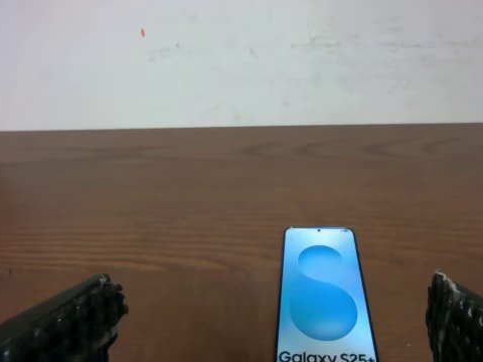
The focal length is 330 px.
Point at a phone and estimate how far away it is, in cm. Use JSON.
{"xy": [325, 327], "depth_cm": 25.4}
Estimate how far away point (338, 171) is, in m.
0.468
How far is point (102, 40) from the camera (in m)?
0.526
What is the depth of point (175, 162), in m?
0.499
